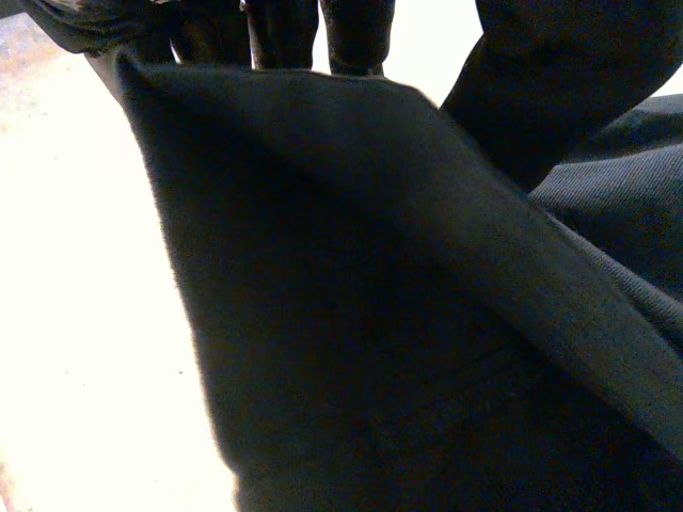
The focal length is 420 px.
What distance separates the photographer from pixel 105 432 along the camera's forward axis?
641 mm

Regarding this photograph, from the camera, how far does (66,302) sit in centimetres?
75.5

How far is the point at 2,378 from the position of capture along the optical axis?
70.5cm

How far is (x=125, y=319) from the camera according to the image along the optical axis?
72.1 cm

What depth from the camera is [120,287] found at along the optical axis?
2.469ft

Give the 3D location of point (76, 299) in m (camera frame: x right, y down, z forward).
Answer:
(-0.484, 0.072, 0.756)

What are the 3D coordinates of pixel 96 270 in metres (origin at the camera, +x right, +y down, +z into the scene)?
(-0.460, 0.020, 0.778)

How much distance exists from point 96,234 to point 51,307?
0.158m

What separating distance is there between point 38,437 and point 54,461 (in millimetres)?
51

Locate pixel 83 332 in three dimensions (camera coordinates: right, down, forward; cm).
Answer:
(-45.0, 12.7, 72.2)

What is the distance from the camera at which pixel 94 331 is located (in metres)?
0.720

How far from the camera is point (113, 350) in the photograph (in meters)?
0.697

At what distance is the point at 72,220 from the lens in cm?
84.8

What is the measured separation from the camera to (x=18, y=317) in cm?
75.7
